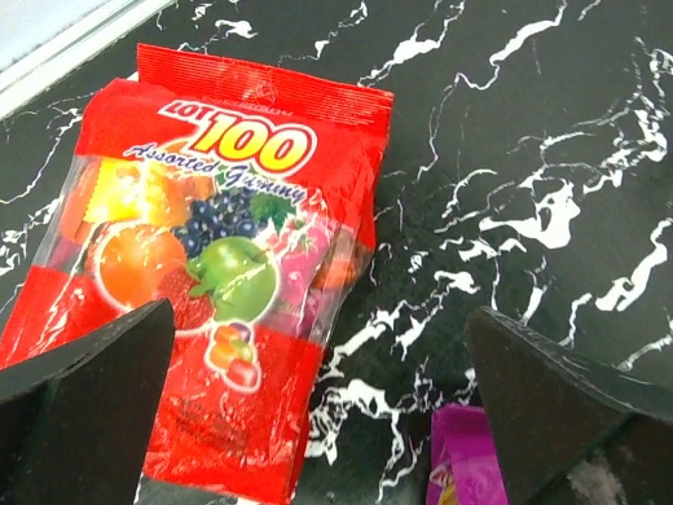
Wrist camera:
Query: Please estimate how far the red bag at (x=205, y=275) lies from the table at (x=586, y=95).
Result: That's roughly 23.8 centimetres.
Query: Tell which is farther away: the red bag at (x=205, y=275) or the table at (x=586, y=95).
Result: The farther one is the table.
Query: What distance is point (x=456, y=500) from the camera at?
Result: It's about 19.5 centimetres away.
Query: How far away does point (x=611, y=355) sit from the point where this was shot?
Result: I'd say 26.1 centimetres.
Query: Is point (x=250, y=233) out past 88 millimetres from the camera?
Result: yep
